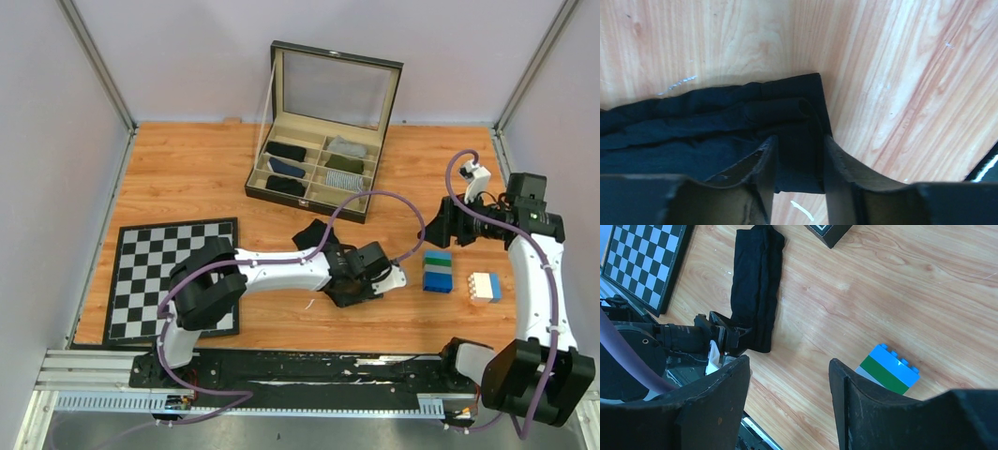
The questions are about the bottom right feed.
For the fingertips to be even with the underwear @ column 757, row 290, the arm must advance 0.22 meters.
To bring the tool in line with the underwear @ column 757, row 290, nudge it left.
